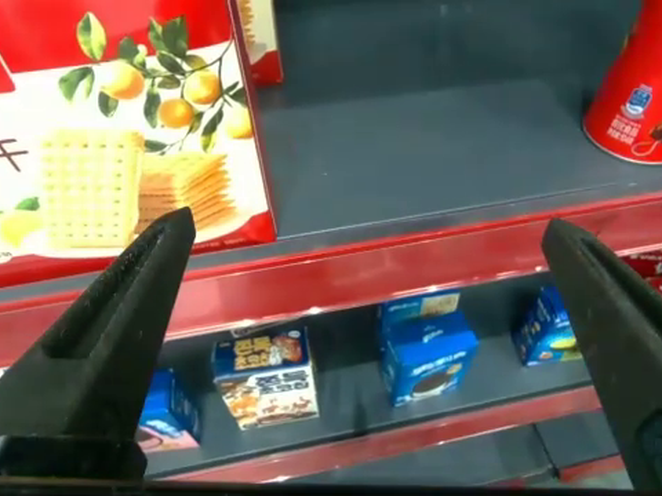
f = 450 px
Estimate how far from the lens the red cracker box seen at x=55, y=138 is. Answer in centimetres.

About 18 centimetres from the camera.

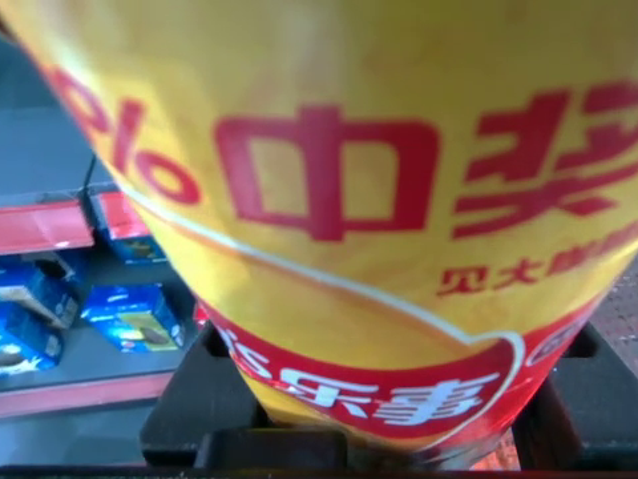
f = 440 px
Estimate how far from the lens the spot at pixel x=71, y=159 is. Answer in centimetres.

About 41 centimetres from the camera.

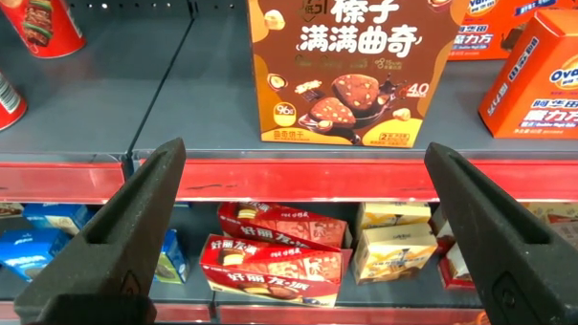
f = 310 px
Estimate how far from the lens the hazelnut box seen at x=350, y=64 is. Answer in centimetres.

About 22 centimetres from the camera.

